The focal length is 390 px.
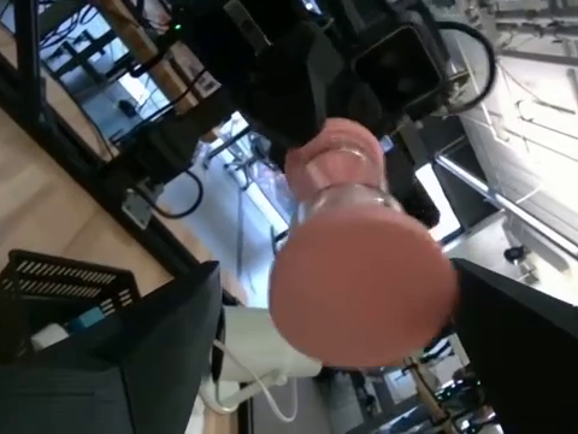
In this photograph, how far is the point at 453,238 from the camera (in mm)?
4708

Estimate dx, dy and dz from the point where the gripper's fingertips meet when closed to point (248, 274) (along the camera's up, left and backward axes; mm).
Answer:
(-471, 354, -3281)

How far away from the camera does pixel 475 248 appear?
4.61m

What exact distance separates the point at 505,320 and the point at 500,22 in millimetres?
4154

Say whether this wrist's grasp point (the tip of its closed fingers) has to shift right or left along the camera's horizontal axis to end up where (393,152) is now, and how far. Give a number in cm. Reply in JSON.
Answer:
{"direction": "right", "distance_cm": 4.7}

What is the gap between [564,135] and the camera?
3.30 m

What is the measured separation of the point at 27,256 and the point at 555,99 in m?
3.96

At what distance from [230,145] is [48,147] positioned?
4040mm

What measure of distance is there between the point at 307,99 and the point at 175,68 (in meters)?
1.42

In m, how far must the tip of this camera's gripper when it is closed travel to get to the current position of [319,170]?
0.05

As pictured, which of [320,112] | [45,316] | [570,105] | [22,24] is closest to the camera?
[320,112]

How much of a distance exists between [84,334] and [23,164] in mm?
543

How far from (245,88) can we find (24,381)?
178 mm

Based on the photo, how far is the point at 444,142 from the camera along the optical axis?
4741mm

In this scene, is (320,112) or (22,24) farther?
(22,24)

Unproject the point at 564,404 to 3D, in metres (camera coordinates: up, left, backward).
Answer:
(-0.032, -0.047, -0.064)

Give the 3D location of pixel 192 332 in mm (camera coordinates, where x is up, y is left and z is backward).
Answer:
(-25, 21, -86)

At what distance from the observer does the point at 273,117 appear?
176mm

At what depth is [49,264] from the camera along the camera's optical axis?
0.39 m

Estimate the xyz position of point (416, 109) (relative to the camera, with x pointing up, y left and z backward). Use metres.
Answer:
(0.065, -0.077, -0.234)

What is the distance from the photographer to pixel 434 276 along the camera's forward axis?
9.0 centimetres

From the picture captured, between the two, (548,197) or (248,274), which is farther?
(548,197)

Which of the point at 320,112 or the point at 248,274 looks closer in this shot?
the point at 320,112

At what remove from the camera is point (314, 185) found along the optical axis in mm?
143

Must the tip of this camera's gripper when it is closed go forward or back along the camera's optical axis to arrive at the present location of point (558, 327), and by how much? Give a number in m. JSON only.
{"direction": "back", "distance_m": 0.043}

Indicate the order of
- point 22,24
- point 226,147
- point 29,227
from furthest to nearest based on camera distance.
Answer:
point 226,147 > point 22,24 > point 29,227

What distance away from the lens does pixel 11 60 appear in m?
0.58
